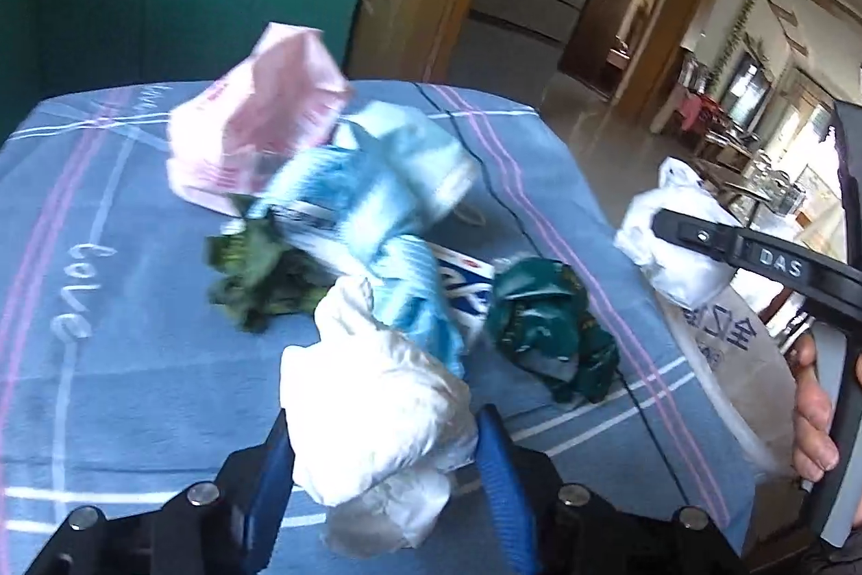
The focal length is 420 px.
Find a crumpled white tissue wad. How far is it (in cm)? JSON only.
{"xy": [369, 410], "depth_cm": 9.7}
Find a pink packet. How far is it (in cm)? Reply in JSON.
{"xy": [260, 129], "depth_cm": 23.3}
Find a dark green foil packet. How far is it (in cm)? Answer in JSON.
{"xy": [547, 321], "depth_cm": 16.1}
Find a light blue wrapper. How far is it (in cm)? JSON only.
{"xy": [397, 253], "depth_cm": 17.3}
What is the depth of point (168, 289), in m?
0.189
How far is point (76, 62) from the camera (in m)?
1.049
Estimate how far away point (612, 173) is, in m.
1.930
